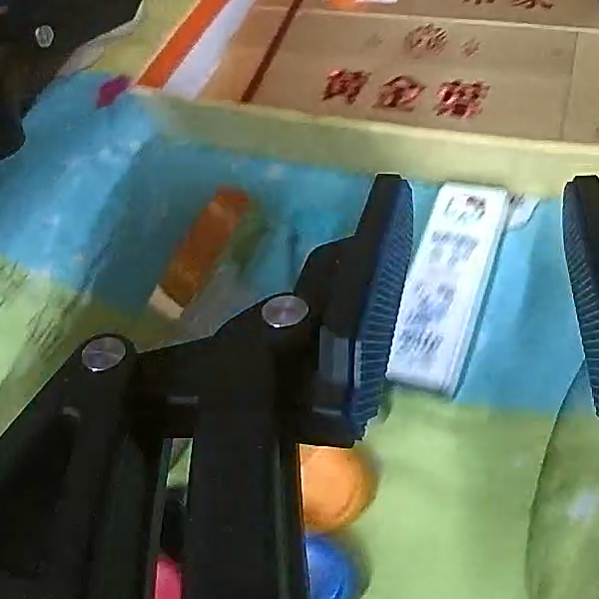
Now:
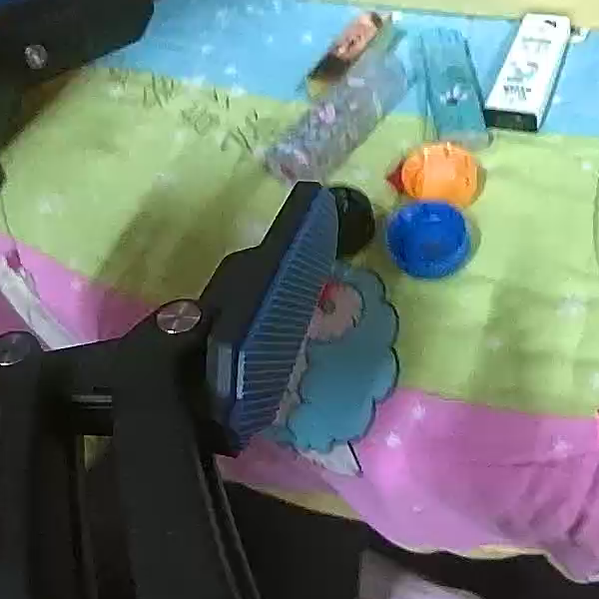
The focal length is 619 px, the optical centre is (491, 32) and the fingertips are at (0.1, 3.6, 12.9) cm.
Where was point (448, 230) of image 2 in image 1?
[321, 567]
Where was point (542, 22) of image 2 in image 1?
[464, 202]
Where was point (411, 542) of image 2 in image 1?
out of view
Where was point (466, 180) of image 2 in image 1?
[349, 486]
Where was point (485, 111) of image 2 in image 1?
[377, 378]
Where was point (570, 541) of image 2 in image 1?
out of view
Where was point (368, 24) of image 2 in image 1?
[224, 214]
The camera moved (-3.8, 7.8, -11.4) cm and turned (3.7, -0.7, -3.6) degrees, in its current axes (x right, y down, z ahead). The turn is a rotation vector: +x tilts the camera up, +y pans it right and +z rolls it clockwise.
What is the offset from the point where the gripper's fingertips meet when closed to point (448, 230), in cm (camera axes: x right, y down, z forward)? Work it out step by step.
Match in image 1: (321, 567)
Lens distortion: too large to triangulate
Depth by eye: about 21.6 cm
Right of the camera: about -1.5 cm
Down from the camera: about 7.2 cm
Offset = (right, down, depth) - fingertips = (-1.5, 7.2, 21.6) - (0.1, 3.6, 12.9) = (-1.6, 3.6, 8.7) cm
Between the fingers? no
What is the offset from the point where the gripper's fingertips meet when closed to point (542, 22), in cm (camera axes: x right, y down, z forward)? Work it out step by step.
Match in image 1: (464, 202)
Lens distortion: small
Corrected for the turn = (464, 202) rotated by (-3.7, 0.7, 3.6) degrees = (459, 244)
Disparity in y = 244 - 22 = 222 px
Pixels from centre = 244 - 32 = 212 px
Depth = (focal length * move down - pixels from centre * move ahead) / disparity = (619 * 7.8 - 212 * (-11.4)) / 222 = (4828.2 - (-2416.8)) / 222 = 7245 / 222 = 32.6 cm
Right of the camera = (x - centre x) * depth / focal length = (542 - 491) * 32.6 / 619 = 2.7 cm
Down from the camera = (y - centre y) * depth / focal length = (22 - 32) * 32.6 / 619 = -0.5 cm
Offset = (right, down, depth) - fingertips = (2.7, -0.5, 32.6) - (0.1, 3.6, 12.9) = (2.6, -4.1, 19.7) cm
Between the fingers? no
